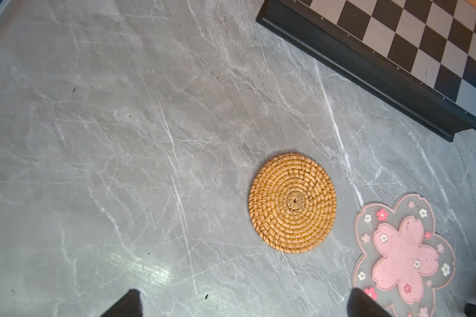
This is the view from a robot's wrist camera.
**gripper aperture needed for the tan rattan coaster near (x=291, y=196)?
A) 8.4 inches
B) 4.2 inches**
B

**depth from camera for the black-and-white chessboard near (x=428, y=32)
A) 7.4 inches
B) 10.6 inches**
B

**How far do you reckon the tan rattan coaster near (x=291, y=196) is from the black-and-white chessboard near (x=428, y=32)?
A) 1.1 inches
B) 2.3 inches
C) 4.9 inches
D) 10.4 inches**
D

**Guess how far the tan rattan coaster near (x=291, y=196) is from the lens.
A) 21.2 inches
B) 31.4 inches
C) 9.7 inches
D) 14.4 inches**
C

